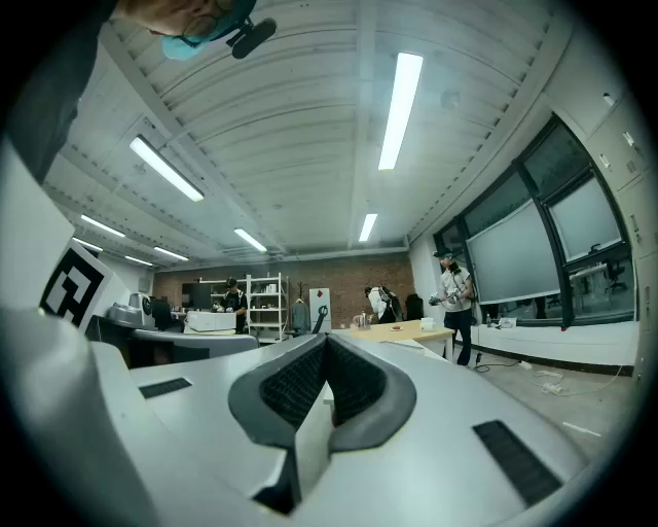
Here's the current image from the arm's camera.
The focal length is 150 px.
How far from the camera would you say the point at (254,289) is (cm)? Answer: 447.8 cm or so.
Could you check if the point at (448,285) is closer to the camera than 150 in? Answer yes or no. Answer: Yes
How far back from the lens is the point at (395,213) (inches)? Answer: About 127.2 in.
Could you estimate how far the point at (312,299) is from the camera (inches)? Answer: I'd say 155.3 in.
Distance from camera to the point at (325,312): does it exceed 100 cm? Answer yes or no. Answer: Yes
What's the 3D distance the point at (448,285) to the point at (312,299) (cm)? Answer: My estimate is 306.6 cm.
